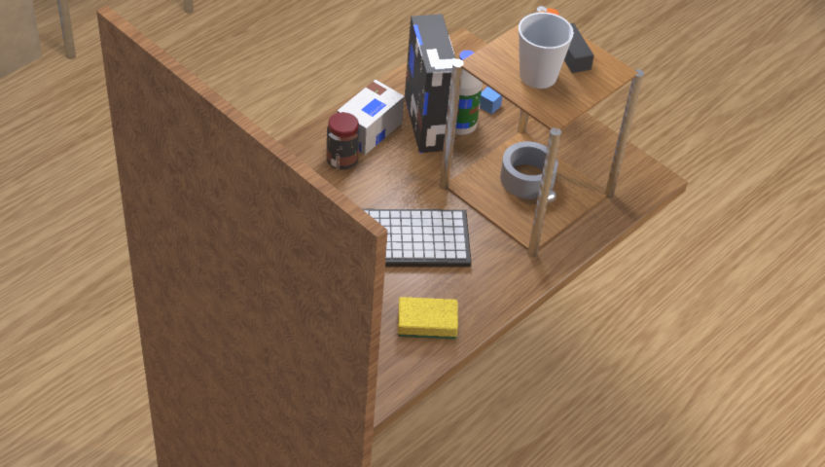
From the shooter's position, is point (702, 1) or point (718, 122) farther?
point (702, 1)

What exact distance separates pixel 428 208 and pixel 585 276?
1049 millimetres

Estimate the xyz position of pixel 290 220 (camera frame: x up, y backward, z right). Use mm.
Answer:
(19, -2038, -176)

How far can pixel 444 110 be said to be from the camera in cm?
262.0

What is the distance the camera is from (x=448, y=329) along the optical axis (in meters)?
2.382

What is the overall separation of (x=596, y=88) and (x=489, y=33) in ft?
5.913

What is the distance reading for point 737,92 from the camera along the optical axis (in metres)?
4.053

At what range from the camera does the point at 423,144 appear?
267.8 centimetres

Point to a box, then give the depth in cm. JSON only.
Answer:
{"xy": [376, 113], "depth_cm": 265.5}

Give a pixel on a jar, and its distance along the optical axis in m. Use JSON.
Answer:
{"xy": [342, 141], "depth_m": 2.589}

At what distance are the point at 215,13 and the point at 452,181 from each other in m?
1.726

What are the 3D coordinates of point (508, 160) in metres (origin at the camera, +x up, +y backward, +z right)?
(0.136, -2.622, 0.178)

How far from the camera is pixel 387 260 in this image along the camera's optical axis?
8.179 feet

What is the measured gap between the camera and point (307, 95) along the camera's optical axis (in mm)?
3933

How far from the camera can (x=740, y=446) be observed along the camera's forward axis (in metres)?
3.244

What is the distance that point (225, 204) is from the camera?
217.0 cm

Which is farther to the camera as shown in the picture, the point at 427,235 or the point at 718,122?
the point at 718,122

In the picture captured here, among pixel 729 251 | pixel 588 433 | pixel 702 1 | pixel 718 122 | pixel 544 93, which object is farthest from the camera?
pixel 702 1

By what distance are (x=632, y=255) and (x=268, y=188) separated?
1759 millimetres
